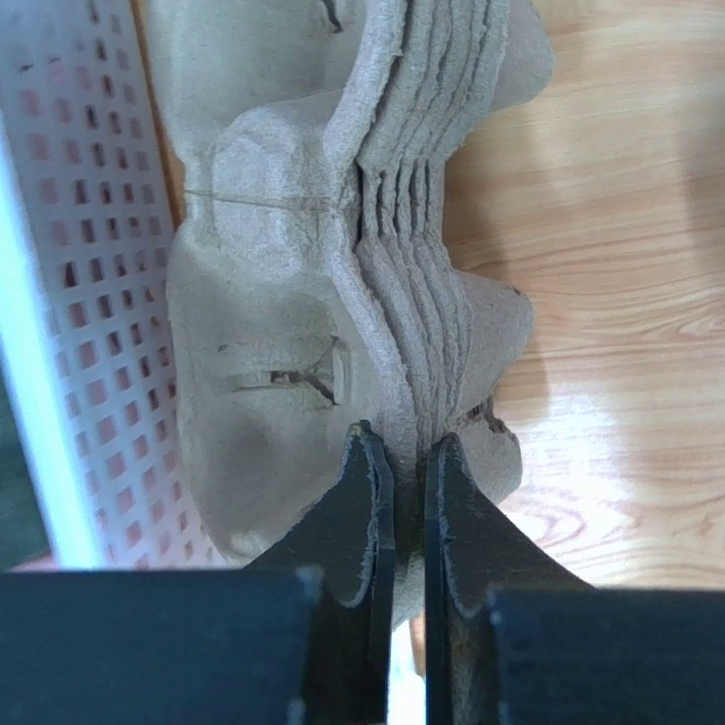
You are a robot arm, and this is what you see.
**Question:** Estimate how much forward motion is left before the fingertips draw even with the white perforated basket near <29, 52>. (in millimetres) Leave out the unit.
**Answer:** 77

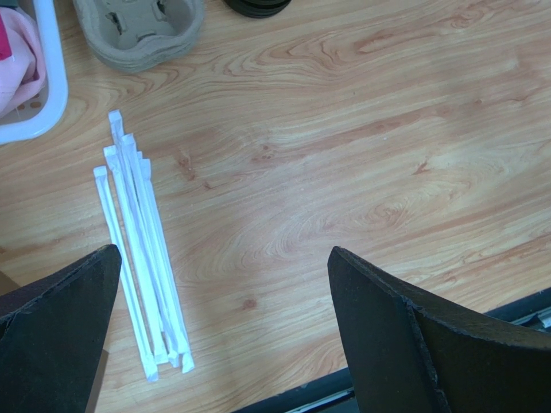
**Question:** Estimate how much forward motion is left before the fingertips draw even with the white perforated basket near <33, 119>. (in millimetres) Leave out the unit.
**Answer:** 151

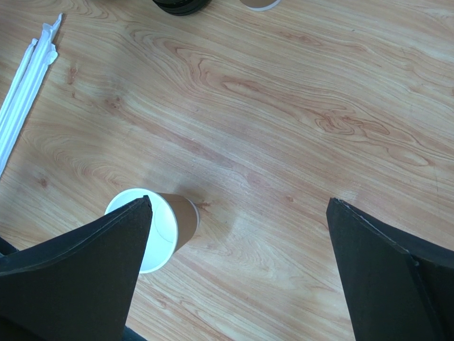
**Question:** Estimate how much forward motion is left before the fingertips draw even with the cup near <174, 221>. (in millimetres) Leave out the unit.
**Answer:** 72

